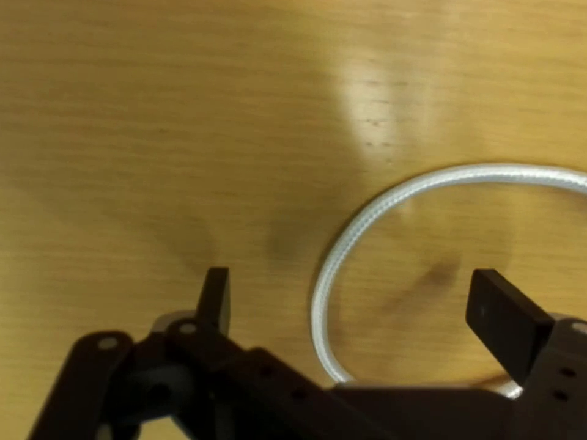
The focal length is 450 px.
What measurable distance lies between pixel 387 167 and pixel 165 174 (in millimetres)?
78

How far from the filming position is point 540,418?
78 millimetres

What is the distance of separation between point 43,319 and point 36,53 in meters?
0.105

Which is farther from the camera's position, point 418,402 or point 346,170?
point 346,170

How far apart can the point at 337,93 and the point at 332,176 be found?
0.028 metres

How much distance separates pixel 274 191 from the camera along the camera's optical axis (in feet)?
0.527

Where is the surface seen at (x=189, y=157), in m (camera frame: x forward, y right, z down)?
(0.154, -0.036, -0.022)

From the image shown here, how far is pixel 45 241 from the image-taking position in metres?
0.164

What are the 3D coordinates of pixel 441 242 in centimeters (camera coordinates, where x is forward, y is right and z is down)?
(17.4, 5.6, 0.9)

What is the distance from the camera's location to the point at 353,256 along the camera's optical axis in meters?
0.174

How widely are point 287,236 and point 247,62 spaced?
0.064 meters

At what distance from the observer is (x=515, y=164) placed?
0.159 m

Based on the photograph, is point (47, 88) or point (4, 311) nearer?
point (47, 88)

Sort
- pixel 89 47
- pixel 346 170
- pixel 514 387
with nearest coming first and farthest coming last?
pixel 89 47, pixel 346 170, pixel 514 387

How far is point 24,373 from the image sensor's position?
0.189 meters

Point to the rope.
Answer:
[321,299]

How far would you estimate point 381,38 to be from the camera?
142 millimetres

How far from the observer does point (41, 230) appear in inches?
6.36
